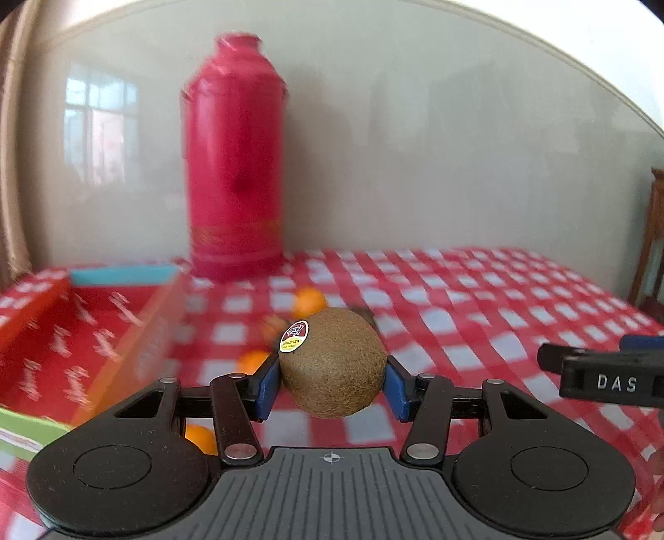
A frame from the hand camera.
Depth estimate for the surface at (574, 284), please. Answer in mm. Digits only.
435
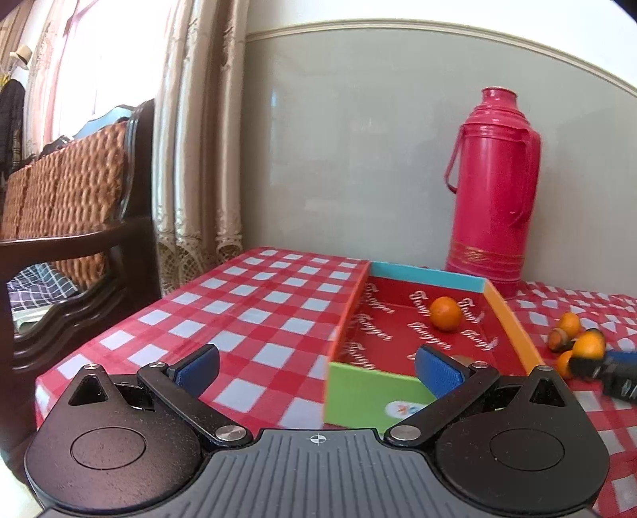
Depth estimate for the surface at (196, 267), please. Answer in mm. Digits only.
612
